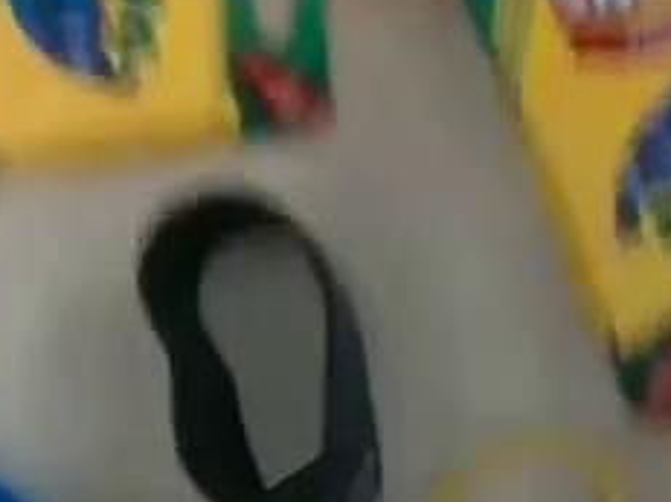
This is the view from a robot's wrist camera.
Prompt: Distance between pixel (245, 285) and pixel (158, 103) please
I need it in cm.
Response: ~3.4 centimeters

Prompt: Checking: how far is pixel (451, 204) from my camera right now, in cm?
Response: ~16.3 centimeters

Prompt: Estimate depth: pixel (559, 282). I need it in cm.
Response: ~15.4 centimeters

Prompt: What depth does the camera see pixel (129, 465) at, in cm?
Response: ~16.0 centimeters

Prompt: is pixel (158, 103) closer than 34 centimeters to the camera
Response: Yes

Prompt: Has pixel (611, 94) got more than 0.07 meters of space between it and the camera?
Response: Yes

